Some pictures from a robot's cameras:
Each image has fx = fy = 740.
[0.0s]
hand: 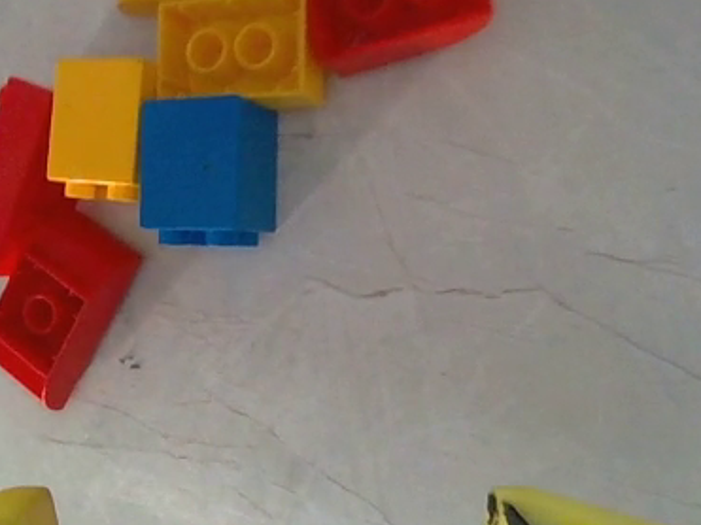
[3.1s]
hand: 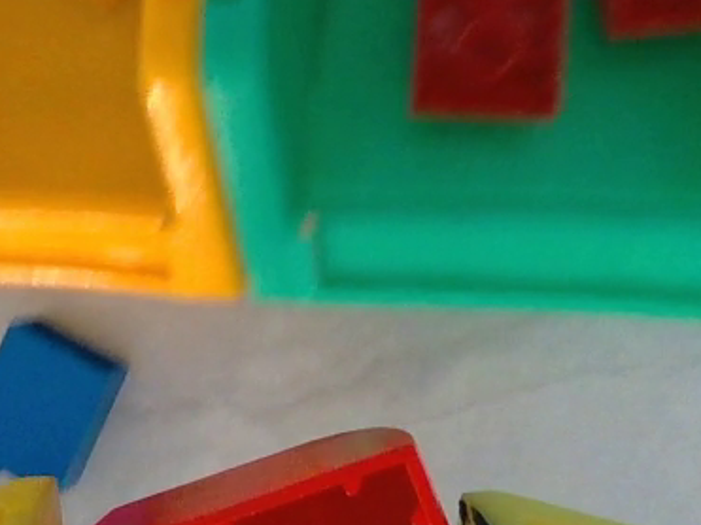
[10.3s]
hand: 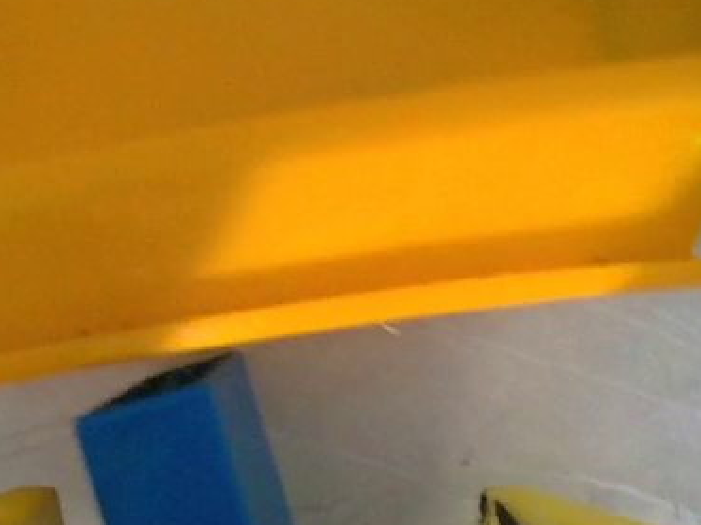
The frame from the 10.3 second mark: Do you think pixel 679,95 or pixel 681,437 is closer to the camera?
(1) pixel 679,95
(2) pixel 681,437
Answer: 1
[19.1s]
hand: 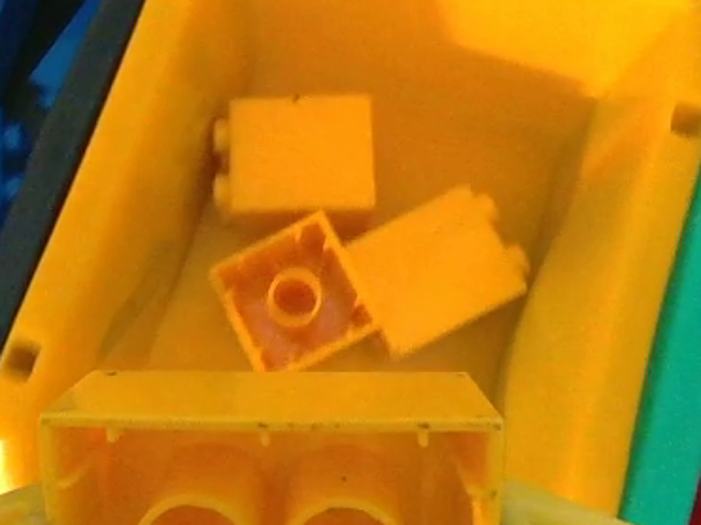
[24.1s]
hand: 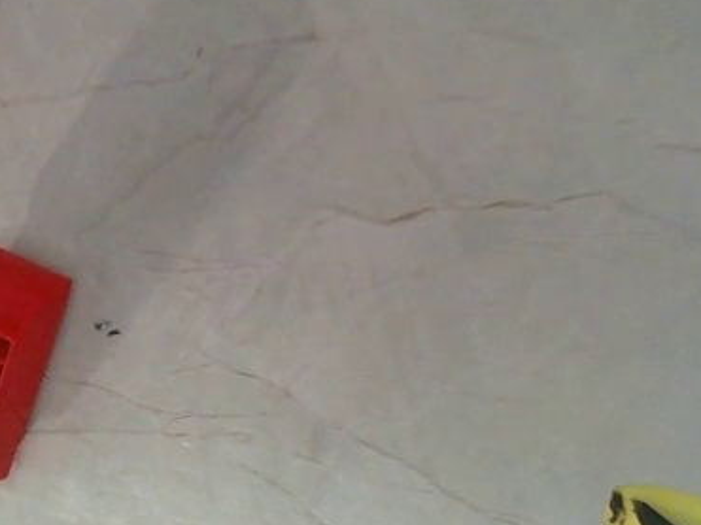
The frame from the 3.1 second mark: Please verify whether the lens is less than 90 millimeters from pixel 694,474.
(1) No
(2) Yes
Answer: 1
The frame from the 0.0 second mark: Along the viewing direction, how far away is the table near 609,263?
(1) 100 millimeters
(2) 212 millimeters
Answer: 2
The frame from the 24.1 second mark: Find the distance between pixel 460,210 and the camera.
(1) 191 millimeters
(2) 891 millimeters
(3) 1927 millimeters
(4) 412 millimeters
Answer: 1
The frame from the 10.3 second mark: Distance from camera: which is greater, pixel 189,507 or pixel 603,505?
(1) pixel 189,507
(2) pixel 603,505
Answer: 2
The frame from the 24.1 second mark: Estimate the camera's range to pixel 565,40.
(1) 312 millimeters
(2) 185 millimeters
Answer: 2
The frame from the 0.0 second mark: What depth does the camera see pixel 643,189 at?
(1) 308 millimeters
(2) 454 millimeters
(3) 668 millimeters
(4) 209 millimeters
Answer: 4
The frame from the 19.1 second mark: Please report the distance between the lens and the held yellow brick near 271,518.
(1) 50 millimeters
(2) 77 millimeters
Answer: 2
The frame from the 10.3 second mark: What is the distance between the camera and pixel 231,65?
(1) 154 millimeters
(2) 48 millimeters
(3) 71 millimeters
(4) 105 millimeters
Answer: 4
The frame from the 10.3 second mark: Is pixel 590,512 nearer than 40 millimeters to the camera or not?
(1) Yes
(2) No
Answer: 2
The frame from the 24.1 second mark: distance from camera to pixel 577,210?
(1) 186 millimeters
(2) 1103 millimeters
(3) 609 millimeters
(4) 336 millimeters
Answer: 1
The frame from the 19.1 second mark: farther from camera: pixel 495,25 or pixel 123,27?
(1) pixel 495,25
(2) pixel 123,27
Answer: 1
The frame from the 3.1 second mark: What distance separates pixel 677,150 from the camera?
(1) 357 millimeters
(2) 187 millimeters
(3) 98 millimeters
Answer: 2
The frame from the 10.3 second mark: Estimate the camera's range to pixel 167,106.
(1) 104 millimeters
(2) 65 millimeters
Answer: 1
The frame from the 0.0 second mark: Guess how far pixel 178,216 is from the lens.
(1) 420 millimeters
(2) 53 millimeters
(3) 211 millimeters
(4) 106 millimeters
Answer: 3
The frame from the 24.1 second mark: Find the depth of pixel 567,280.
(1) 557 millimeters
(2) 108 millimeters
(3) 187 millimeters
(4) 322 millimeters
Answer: 3
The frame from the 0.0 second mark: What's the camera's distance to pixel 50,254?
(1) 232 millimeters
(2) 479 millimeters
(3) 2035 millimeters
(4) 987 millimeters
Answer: 1
